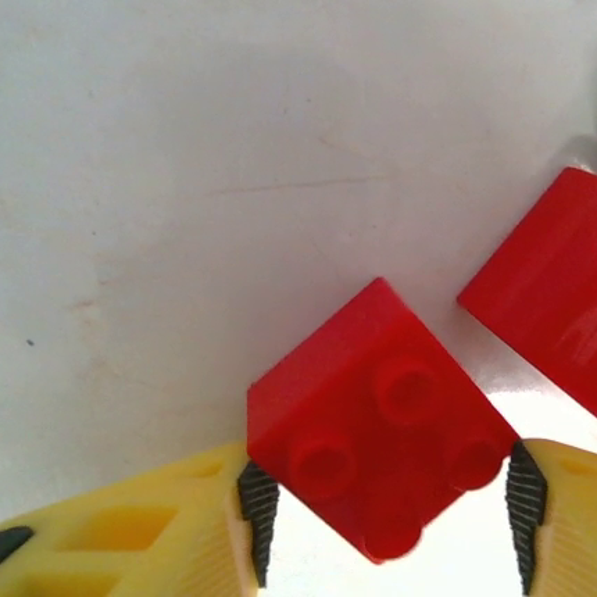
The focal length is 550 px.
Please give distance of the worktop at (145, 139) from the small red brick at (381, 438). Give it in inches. 2.2 inches
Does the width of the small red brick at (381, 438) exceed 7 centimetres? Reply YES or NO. NO
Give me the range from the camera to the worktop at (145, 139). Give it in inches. 3.2 inches
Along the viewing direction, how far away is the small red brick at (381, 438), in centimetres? 8.1 centimetres
